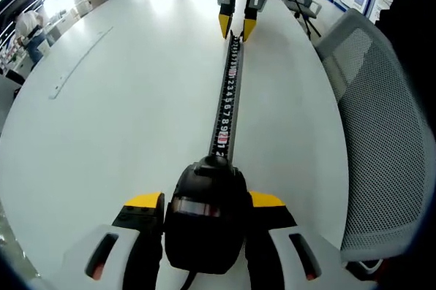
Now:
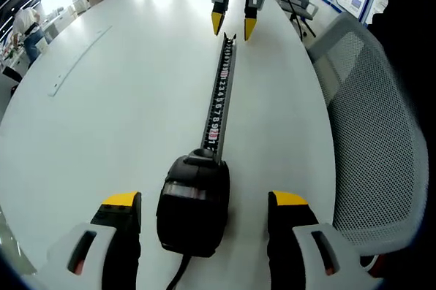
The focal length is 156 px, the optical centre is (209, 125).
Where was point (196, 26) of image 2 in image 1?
[200, 25]
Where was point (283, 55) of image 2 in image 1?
[291, 54]
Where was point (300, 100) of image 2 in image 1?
[310, 99]
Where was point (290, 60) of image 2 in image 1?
[298, 58]
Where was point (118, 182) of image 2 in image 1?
[122, 189]
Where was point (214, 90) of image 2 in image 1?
[222, 90]
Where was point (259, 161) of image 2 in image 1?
[271, 164]
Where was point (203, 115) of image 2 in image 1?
[212, 117]
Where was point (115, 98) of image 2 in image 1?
[118, 100]
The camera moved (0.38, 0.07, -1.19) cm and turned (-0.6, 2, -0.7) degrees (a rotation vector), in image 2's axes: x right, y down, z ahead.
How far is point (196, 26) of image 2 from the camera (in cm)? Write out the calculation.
Same point in image 1: (200, 25)
Lens distortion: too large to triangulate
Estimated depth ≈ 32.8 cm
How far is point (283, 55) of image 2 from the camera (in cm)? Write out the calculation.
Same point in image 1: (291, 54)
Lens distortion: too large to triangulate
Estimated depth ≈ 28.0 cm
